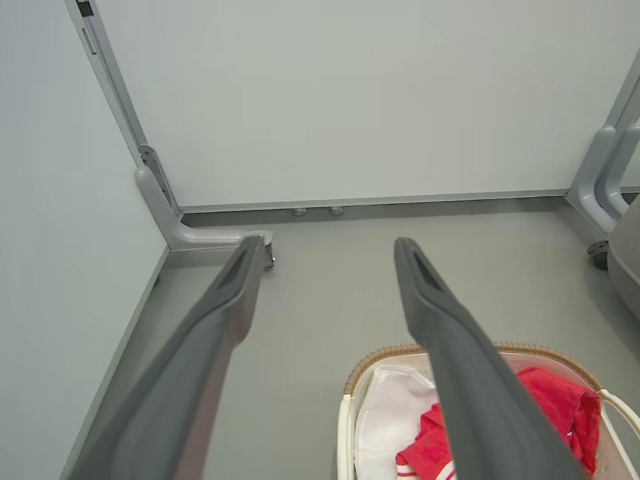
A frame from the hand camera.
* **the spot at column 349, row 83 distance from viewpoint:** 22.9 inches.
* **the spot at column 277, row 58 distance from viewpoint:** 21.6 inches.
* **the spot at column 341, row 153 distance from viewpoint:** 26.6 inches.
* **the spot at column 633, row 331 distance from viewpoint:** 22.2 inches.
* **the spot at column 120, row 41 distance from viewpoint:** 20.5 inches.
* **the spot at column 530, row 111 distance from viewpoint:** 24.7 inches.
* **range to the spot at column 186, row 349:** 2.7 inches.
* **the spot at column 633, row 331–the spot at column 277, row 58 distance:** 31.4 inches.
